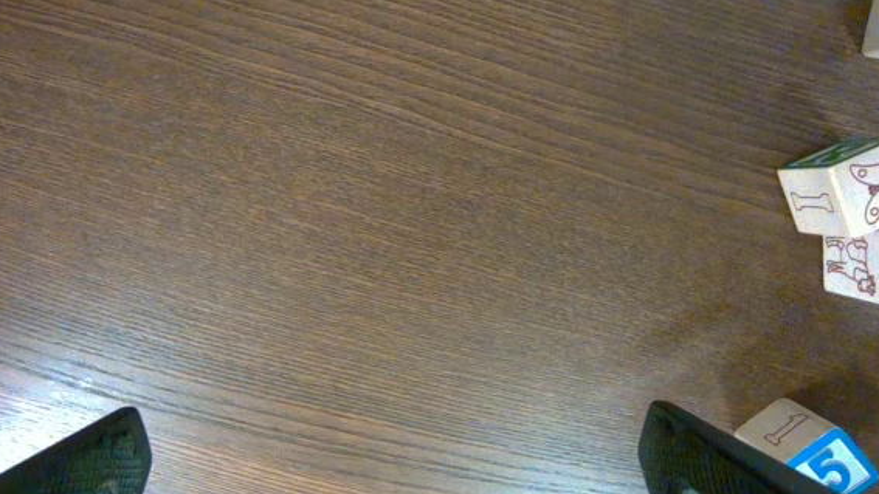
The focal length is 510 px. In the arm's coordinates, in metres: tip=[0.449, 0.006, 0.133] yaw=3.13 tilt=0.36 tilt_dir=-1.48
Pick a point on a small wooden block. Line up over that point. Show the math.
Small wooden block: at (836, 183)
Going straight down, the gripper lands at: (407, 297)
Offset right in the image ≈ 0.167 m
Offset up in the image ≈ 0.054 m
Image right, in the arm's axes = (cos(yaw), sin(yaw)) = (cos(3.13), sin(3.13)) = (-1.000, 0.012)
Image up, in the arm's axes = (-sin(yaw), cos(yaw)) = (-0.012, -1.000)
Move = offset right · image right + offset up · image up = 0.167 · (-1.000, 0.012) + 0.054 · (-0.012, -1.000) = (-0.168, -0.052) m
New position = tip + move = (0.449, 0.006) + (-0.168, -0.052) = (0.281, -0.046) m
Distance to move = √((-0.168)² + (-0.052)²) = 0.176 m
Lined up before moving (within 0.02 m)? 0.176 ≥ 0.02, so no
